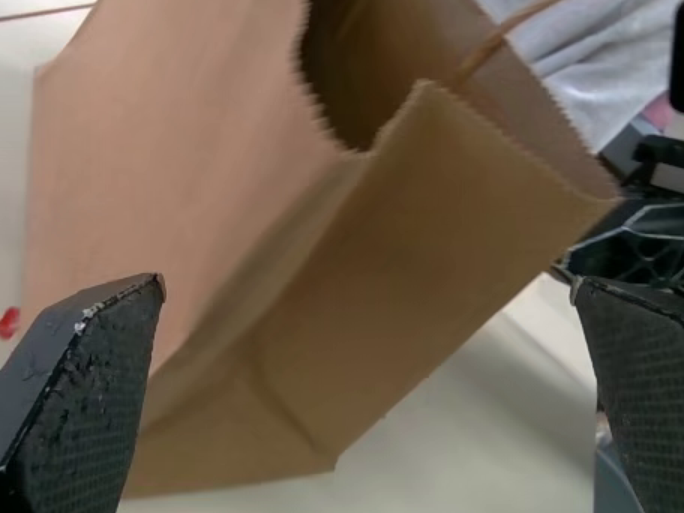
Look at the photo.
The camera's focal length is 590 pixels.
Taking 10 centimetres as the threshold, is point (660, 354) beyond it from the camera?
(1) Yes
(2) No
(2)
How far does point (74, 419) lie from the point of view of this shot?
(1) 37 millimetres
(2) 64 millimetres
(2)
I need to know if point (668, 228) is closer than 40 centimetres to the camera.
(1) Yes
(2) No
(1)
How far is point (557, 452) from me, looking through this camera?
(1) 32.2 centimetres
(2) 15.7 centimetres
(1)
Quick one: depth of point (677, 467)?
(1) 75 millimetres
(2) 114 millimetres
(1)
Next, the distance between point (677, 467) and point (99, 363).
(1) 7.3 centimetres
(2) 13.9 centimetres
(1)
